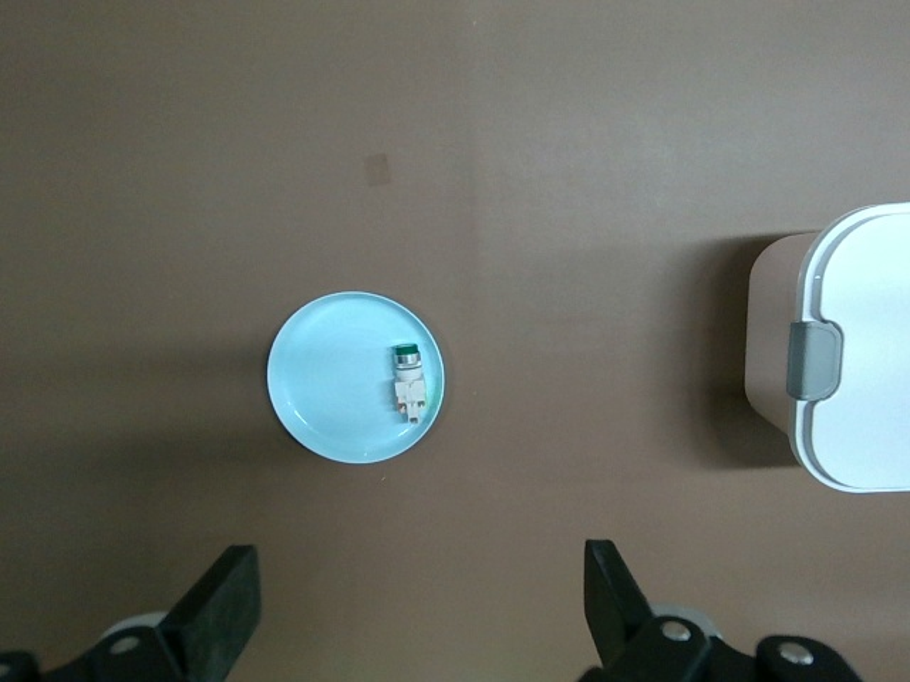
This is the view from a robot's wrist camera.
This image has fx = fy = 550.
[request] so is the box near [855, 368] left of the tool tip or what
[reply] No
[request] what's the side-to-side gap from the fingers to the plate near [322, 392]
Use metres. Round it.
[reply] Estimate: 0.14 metres to the left.
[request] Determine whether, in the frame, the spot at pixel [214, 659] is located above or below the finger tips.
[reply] In the frame, the spot at pixel [214, 659] is below the finger tips.
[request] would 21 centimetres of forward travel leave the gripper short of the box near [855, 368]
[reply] Yes
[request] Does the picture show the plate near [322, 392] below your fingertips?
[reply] No.
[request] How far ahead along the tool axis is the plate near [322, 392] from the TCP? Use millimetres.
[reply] Approx. 422 millimetres.
